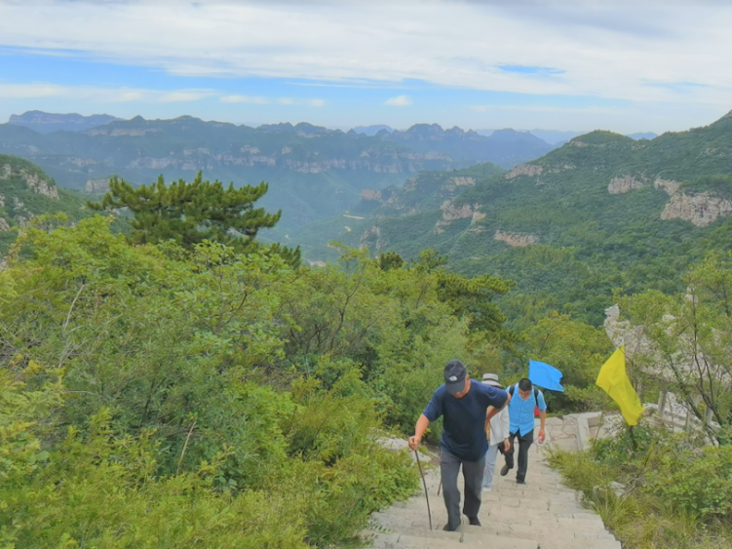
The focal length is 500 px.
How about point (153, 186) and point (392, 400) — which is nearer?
point (392, 400)

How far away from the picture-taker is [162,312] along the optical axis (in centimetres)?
446

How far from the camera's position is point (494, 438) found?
5712 millimetres

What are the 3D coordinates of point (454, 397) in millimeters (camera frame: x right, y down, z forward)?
(796, 1096, 4406)

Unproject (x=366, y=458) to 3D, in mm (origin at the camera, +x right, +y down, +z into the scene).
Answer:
(17, 1674, 4550)

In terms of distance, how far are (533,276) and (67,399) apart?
63.0 metres

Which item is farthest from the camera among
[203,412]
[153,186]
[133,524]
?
[153,186]

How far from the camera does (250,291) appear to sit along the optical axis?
5395 mm

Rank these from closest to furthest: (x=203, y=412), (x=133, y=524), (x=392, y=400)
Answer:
(x=133, y=524)
(x=203, y=412)
(x=392, y=400)

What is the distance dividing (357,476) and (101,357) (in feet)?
7.32

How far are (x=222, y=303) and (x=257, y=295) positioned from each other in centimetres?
35

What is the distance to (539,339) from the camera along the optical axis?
62.3 ft

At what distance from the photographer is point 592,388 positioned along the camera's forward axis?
31.2ft

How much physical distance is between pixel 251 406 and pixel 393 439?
8.54 ft

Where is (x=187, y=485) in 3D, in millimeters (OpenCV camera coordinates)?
(-1106, 1317, 3214)

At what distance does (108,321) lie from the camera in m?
4.34

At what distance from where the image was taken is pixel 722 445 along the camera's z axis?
5.90 metres

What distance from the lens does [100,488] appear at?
2.88 meters

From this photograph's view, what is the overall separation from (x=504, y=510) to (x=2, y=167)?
77583 millimetres

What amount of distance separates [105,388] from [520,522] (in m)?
4.00

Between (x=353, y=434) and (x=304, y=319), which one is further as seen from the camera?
(x=304, y=319)

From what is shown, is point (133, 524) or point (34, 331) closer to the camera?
point (133, 524)

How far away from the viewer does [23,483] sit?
8.59 ft
